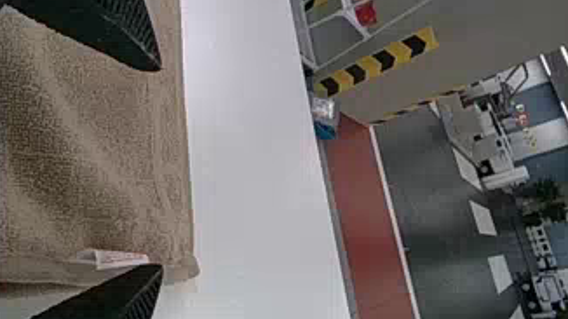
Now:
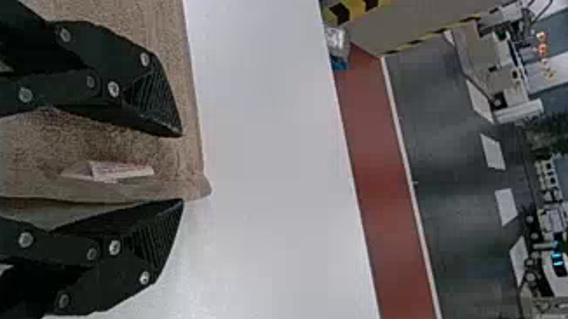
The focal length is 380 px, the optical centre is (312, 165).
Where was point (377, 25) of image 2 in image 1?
[364, 97]
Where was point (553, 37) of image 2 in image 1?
[531, 109]
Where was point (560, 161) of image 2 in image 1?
[550, 227]
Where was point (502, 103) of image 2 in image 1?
[489, 170]
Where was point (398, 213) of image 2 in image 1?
[389, 281]
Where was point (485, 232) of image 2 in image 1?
[480, 302]
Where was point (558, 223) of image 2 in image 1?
[555, 292]
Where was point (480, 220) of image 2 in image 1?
[474, 289]
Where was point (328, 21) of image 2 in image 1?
[317, 93]
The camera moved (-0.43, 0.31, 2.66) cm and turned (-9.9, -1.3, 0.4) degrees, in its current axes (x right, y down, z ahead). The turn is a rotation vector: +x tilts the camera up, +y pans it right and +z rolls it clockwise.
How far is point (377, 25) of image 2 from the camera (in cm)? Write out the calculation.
In image 1: (364, 97)
Lens distortion: small
Corrected for the turn = (364, 97) rotated by (9.9, 1.3, -0.4) degrees = (375, 26)
Shift in x = 375 - 377 = -2 px, too small to triangulate
Depth ≈ 239.9 cm
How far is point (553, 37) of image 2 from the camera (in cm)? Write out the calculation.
In image 1: (531, 109)
Lens distortion: small
Corrected for the turn = (531, 109) rotated by (9.9, 1.3, -0.4) degrees = (552, 36)
Shift in x = 552 - 553 = -1 px, too small to triangulate
Depth ≈ 1283.9 cm
